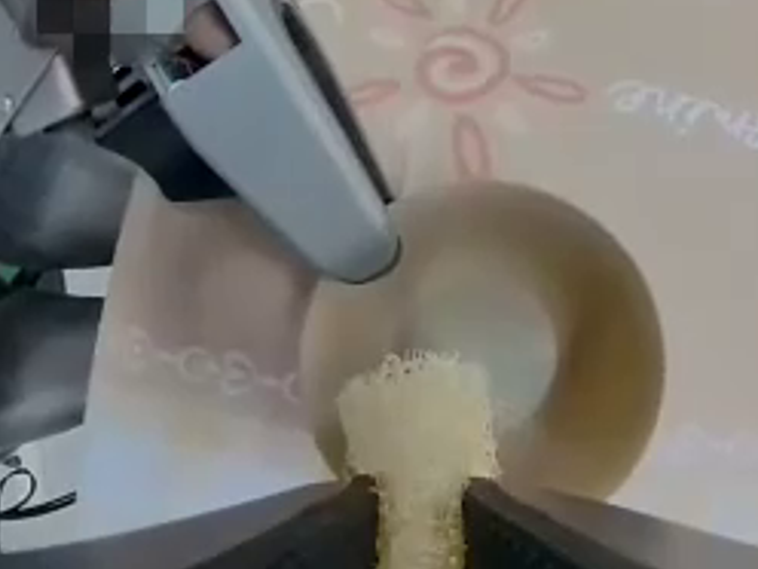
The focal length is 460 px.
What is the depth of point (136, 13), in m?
0.095
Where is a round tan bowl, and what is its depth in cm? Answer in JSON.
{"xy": [551, 331], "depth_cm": 18.4}
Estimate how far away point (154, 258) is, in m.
0.206
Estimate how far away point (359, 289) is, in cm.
16.3
